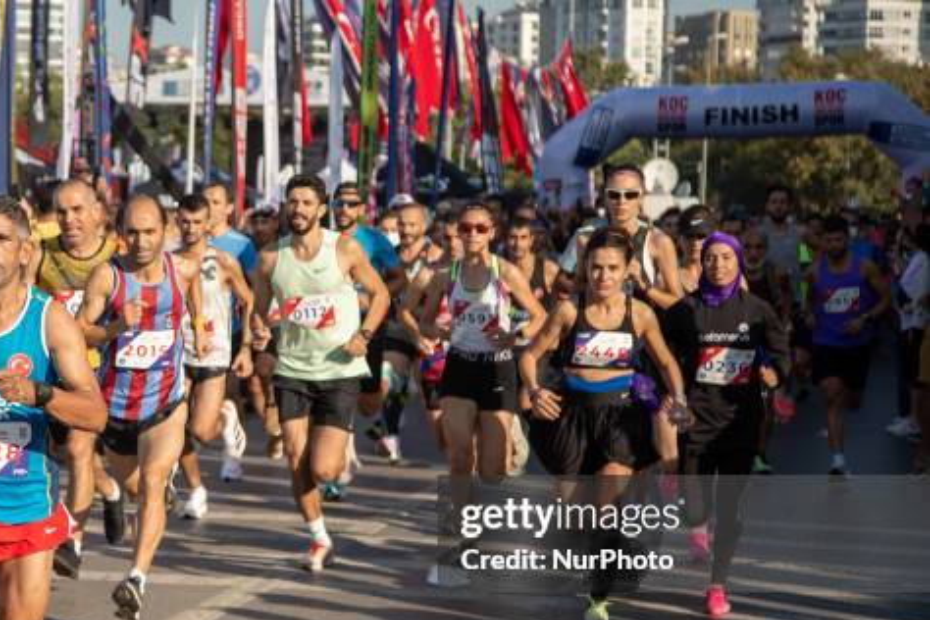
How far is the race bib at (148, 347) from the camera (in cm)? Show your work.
Endpoints: (116, 351), (171, 348)
Actual size ≈ 26.1 cm
Size in the image = sqrt((171 - 116)^2 + (351 - 348)^2) = 55 px
Focal length ≈ 1990 px
Distance = focal length * actual size / size in the image = 1990 * 26.1 / 55 = 944.3 cm
